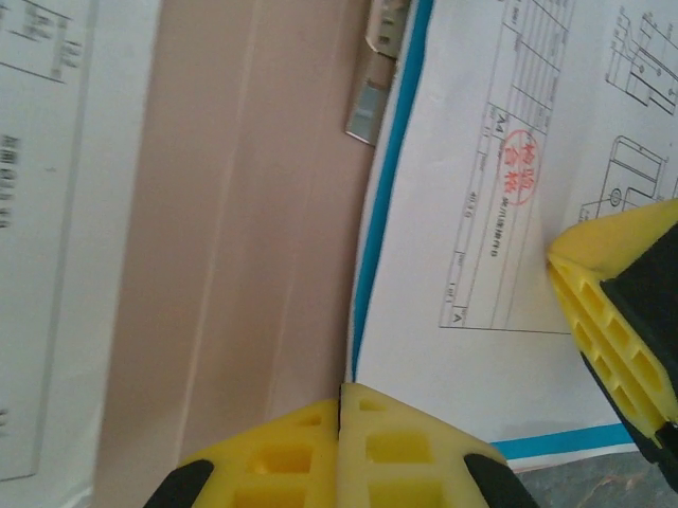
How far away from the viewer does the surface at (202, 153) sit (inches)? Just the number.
3.8

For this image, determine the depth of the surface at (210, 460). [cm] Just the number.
6.4

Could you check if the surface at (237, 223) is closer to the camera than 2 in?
No

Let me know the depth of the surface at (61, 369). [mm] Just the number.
89

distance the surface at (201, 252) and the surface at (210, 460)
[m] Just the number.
0.049

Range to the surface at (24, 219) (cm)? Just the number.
8.2

